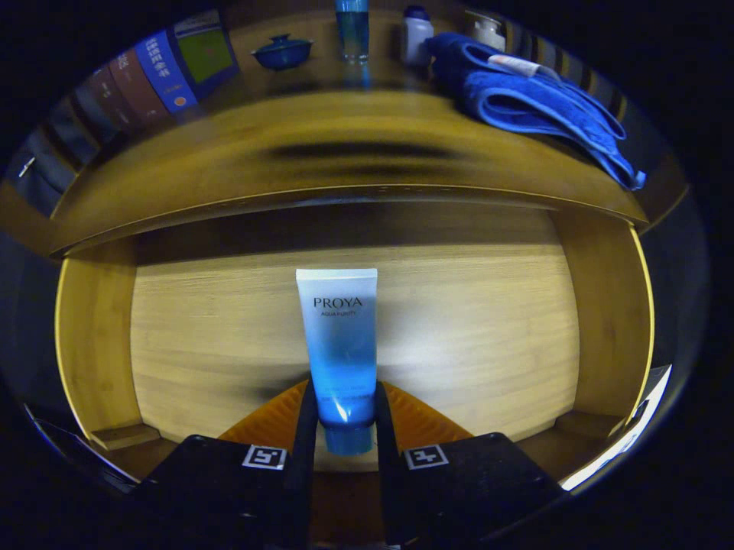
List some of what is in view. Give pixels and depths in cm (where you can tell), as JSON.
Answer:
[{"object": "open drawer", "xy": [465, 328], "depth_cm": 19.2}, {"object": "white bottle", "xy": [417, 37]}, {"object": "blue bottle", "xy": [352, 30]}, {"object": "small blue lidded bowl", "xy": [281, 52]}, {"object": "folded blue towel", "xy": [534, 103]}, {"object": "blue-and-white tube", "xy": [339, 344], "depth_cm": 10.6}]

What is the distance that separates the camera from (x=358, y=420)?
108 mm

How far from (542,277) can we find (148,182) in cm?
34.0

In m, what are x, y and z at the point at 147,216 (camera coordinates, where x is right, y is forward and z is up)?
(-0.116, 0.092, 0.038)

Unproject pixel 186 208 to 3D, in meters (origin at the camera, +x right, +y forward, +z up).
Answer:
(-0.086, 0.094, 0.039)

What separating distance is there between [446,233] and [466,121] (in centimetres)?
12.1

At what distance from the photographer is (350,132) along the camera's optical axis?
0.364ft

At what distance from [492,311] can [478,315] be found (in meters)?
0.015

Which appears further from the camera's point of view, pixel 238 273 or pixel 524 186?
pixel 238 273

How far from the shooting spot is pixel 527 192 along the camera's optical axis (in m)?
0.101

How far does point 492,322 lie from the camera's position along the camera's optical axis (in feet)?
0.634

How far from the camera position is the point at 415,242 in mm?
215

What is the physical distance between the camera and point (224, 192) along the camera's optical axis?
0.318 ft

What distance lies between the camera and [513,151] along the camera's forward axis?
0.111 metres

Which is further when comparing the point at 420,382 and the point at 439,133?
the point at 420,382

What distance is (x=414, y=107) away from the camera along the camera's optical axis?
0.397 feet

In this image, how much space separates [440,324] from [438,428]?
120 millimetres
